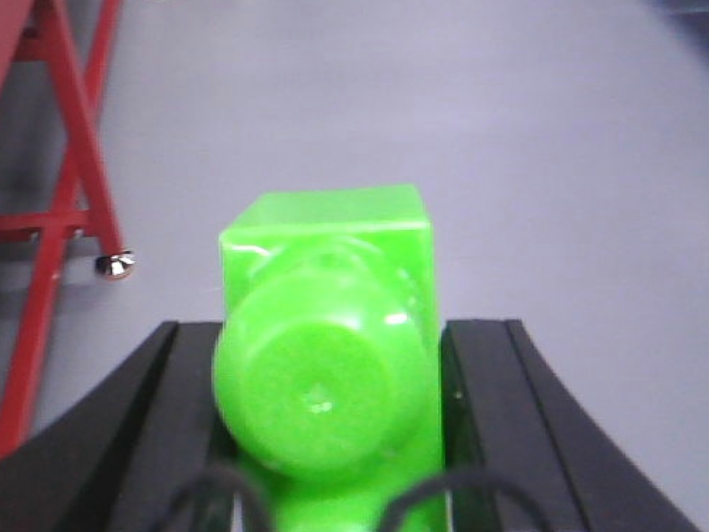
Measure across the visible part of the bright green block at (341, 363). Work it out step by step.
True size ≈ 3.0 cm
Endpoints: (214, 366), (436, 361)
Size in pixels = √((436 - 214)² + (366 - 361)²) = 222 px
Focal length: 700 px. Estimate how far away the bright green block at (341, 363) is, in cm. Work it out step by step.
Distance from the camera = focal length · true size / size in pixels = 700 · 3.0 / 222 = 9.5 cm
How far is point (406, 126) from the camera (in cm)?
185.0
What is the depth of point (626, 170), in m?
1.76
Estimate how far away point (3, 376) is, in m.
1.28
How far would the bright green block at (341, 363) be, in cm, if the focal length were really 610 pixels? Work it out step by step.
Distance from the camera = focal length · true size / size in pixels = 610 · 3.0 / 222 = 8.2 cm
